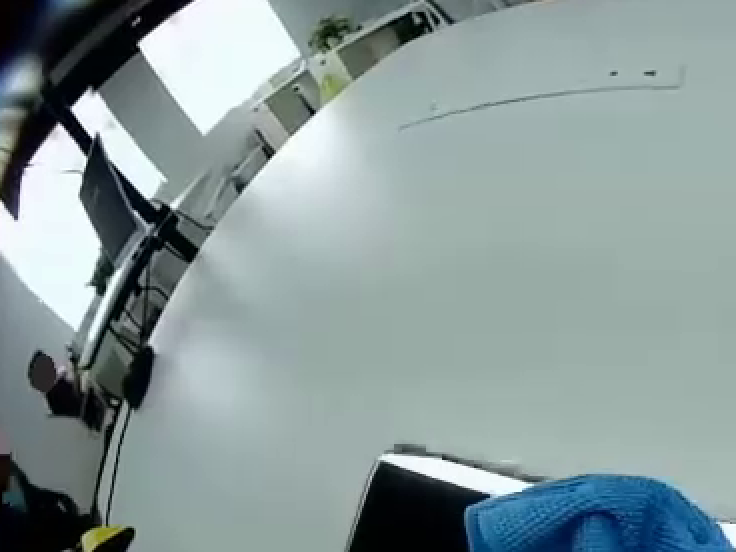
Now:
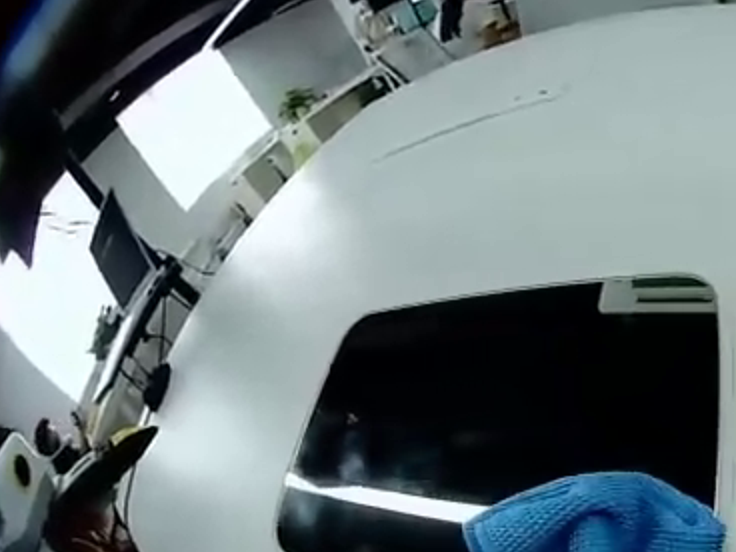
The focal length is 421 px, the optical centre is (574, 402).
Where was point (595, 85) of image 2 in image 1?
[721, 81]
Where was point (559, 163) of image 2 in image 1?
[704, 220]
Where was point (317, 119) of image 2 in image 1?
[348, 50]
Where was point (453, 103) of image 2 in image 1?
[515, 61]
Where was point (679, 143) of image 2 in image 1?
out of view
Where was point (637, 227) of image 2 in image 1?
out of view
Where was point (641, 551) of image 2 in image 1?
moved
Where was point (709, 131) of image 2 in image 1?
out of view
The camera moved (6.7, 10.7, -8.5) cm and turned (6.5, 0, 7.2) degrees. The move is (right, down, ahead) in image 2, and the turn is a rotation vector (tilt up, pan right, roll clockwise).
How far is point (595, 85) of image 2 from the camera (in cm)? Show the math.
In image 1: (721, 81)
Lens distortion: too large to triangulate
Depth by eye ≈ 37.4 cm
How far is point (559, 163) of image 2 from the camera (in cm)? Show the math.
In image 1: (704, 220)
Lens distortion: too large to triangulate
Depth by eye ≈ 28.7 cm
